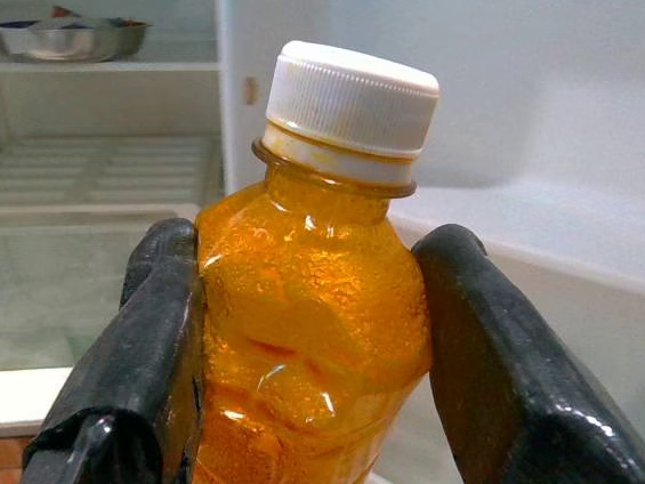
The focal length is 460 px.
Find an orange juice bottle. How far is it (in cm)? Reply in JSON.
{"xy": [317, 339], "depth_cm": 7.6}
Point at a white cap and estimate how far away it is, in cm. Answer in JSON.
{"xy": [360, 103], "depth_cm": 7.0}
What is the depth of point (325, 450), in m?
0.08
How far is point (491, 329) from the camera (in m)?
0.07
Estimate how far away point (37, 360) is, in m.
0.63
